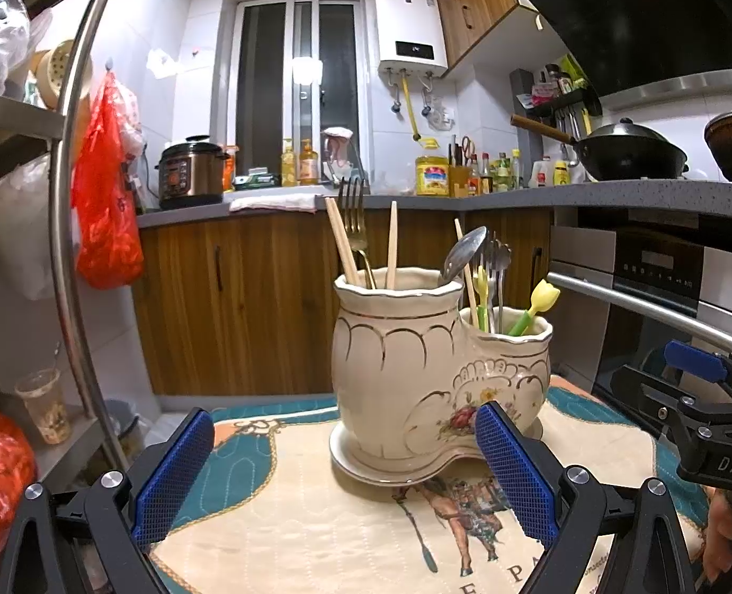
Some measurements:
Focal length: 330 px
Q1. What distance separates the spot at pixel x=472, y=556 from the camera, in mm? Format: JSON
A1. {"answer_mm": 147}

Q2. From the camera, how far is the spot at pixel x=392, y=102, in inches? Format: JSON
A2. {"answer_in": 58.2}

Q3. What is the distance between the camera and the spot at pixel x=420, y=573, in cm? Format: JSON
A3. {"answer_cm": 13.8}

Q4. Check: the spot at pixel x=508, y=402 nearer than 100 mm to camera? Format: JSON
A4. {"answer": false}

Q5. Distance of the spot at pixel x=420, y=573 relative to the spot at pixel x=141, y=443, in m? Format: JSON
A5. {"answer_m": 0.783}

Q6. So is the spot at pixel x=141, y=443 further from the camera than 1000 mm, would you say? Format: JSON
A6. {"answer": false}

